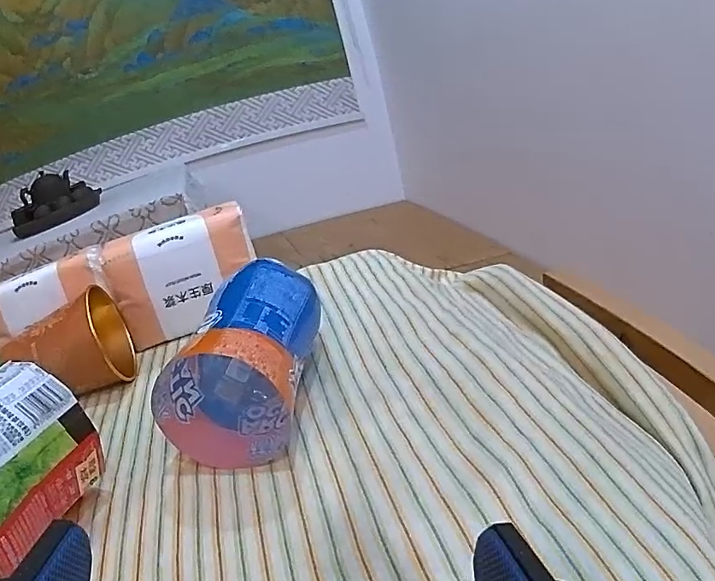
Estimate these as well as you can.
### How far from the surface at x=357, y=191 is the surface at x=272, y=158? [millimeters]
329 millimeters

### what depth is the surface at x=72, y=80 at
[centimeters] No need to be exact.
Estimated at 146 centimeters.

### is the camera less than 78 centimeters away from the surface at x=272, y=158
No.

